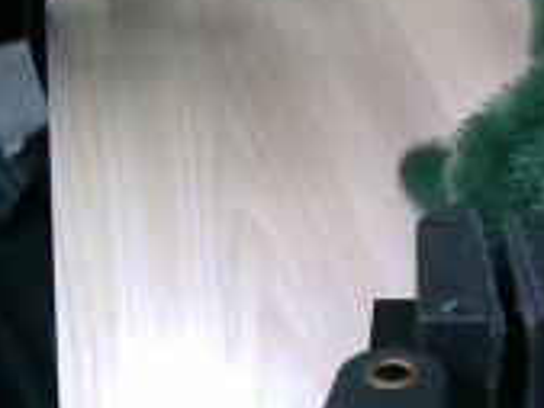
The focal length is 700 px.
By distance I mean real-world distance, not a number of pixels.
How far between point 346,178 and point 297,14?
10.4 cm

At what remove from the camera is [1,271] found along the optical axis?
37.7 cm

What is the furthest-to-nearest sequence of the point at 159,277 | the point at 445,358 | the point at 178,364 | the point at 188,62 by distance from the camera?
the point at 188,62
the point at 159,277
the point at 178,364
the point at 445,358

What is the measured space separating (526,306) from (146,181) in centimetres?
22.1

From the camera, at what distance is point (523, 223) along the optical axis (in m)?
0.09

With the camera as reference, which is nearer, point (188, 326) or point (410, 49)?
point (188, 326)

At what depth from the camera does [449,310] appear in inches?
2.98

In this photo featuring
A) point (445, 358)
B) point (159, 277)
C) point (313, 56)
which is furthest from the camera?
point (313, 56)

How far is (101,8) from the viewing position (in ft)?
1.24

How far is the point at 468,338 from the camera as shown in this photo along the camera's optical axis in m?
0.07

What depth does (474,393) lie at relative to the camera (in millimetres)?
74

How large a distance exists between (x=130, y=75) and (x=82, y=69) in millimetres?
29

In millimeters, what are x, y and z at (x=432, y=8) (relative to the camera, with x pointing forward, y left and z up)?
(289, -68, 83)

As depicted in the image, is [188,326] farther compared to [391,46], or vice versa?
[391,46]

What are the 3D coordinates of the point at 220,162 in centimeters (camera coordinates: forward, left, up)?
(27.5, 1.8, 1.6)

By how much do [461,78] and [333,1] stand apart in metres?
0.08

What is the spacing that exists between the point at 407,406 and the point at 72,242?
22.7 centimetres

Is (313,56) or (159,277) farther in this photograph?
(313,56)

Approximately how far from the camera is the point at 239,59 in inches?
12.24

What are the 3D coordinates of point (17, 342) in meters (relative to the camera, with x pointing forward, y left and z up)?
(0.352, 0.114, -0.064)

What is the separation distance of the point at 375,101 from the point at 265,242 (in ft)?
0.23

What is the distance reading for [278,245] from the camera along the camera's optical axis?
0.24 meters

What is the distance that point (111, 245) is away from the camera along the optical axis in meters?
0.27
